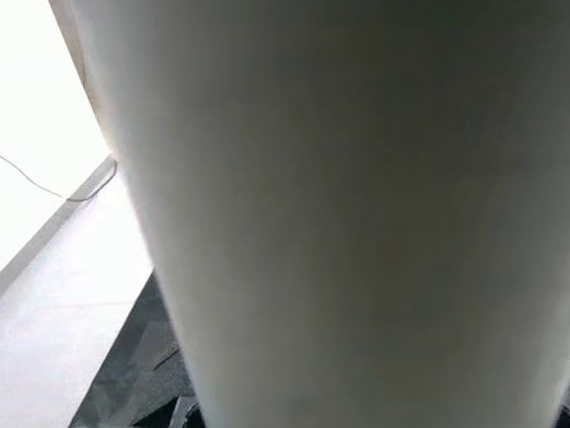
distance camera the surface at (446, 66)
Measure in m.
Maybe 0.035 metres.
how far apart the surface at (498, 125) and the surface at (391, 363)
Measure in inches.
Close to 1.0 inches.
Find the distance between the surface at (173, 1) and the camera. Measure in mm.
The camera is 36 millimetres from the surface at (173, 1).
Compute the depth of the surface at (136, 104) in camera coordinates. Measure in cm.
Its depth is about 4.0 centimetres.
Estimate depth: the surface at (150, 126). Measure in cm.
Estimated at 4.1 centimetres.
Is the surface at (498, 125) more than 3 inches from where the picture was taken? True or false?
False.
